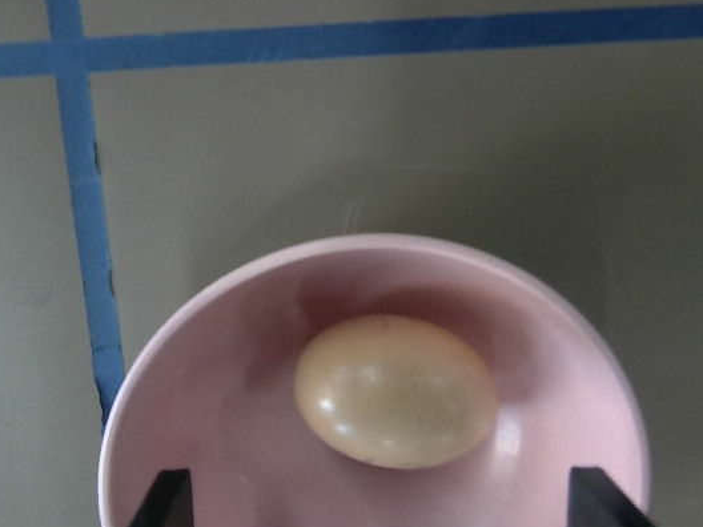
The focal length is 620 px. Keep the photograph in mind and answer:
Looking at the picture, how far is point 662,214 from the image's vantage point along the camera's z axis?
0.194m

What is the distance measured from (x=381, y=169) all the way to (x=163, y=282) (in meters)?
0.076

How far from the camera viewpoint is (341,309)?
0.600ft

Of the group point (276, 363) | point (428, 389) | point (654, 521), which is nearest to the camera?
point (428, 389)

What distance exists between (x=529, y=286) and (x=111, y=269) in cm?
12.5

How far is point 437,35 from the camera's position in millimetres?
181

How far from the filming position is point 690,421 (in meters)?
0.209

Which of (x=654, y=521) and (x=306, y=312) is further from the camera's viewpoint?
(x=654, y=521)

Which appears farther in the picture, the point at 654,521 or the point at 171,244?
the point at 654,521

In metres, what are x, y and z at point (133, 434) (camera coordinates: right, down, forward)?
(-0.054, 0.043, 0.152)

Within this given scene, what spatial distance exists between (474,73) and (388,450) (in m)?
0.112

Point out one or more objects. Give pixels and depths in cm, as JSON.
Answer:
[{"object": "egg", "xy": [394, 389], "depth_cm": 16.7}]

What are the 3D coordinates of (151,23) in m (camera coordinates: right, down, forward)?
(-0.058, -0.070, 0.177)

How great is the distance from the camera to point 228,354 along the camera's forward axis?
0.566 feet

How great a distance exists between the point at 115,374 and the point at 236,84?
0.101 m

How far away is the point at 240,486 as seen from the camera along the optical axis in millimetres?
193

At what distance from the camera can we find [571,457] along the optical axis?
0.172 metres

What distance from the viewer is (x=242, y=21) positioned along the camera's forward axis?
0.178 m
